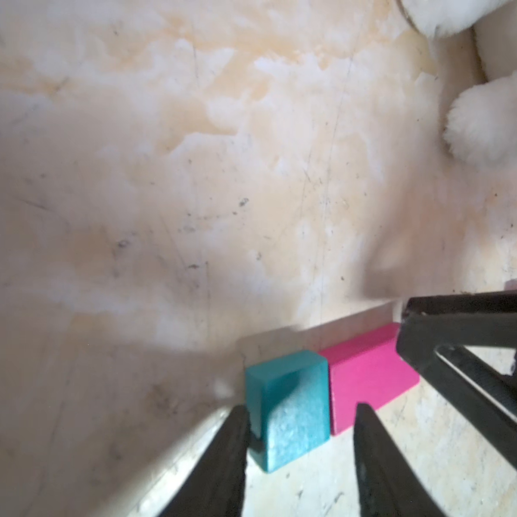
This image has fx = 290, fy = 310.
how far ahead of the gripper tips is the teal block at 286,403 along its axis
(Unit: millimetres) roughly 7 mm
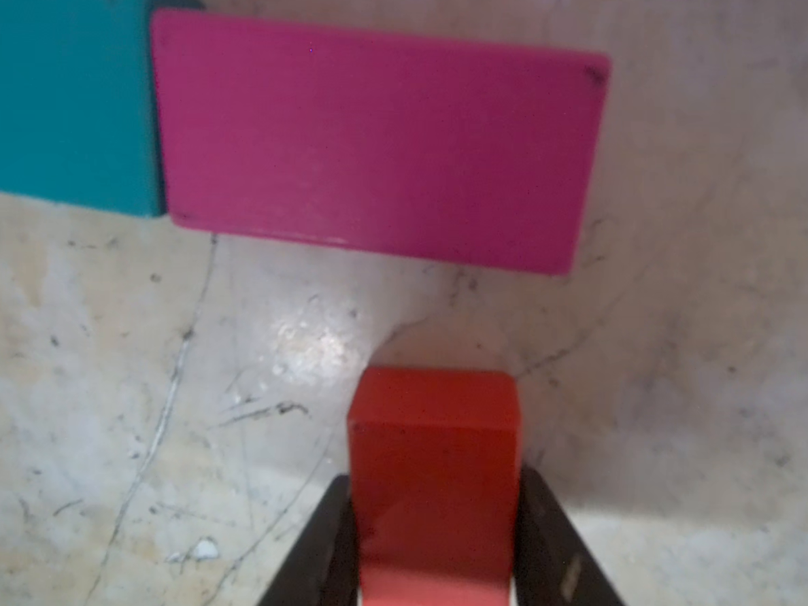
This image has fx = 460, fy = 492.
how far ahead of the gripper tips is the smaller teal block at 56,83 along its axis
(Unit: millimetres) roughly 7 mm
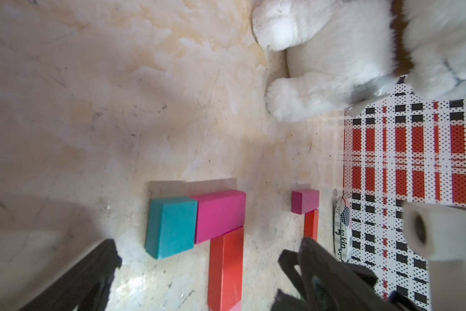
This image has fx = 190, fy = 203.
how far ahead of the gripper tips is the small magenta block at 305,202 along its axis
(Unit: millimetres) roughly 155 mm
